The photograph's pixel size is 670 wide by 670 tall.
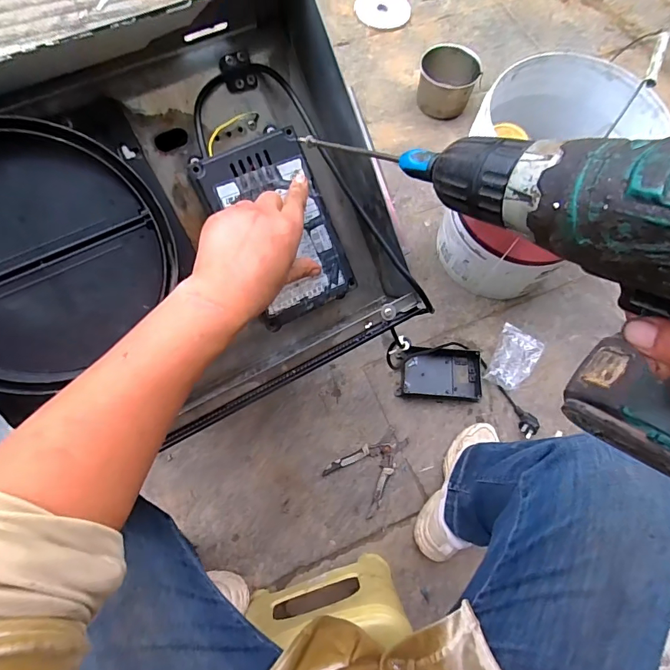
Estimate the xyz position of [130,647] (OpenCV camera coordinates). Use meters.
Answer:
(-0.165, 0.251, 0.347)

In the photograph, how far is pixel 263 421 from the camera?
2.797 ft

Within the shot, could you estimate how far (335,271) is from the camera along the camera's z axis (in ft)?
1.380

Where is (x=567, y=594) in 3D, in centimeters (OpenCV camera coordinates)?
(20.8, 23.3, 38.6)

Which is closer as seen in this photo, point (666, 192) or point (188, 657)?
point (666, 192)

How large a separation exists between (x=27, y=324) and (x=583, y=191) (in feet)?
1.233

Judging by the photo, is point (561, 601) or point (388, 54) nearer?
point (561, 601)

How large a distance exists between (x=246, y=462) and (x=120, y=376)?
0.598 meters

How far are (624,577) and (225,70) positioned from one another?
58.0 centimetres

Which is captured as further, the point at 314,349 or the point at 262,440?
the point at 262,440

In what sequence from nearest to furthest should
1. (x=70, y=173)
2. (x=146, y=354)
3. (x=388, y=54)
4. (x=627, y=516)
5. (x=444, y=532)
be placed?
(x=146, y=354), (x=70, y=173), (x=627, y=516), (x=444, y=532), (x=388, y=54)

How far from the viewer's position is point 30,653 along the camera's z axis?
18.8 centimetres

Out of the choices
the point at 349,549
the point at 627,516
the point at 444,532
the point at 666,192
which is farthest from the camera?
the point at 349,549

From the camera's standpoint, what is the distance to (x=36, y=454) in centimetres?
23.3

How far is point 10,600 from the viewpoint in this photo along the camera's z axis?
193mm

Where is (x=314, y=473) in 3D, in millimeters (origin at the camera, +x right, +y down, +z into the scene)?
(-39, 262, 820)

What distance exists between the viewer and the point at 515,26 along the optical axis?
4.600 ft

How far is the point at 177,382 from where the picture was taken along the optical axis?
28.5 centimetres

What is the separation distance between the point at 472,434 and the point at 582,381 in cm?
55.7

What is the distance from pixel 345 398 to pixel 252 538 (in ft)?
1.010

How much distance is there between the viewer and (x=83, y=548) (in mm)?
234

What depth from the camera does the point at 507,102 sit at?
812 mm

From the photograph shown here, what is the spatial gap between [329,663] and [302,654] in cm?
2.7
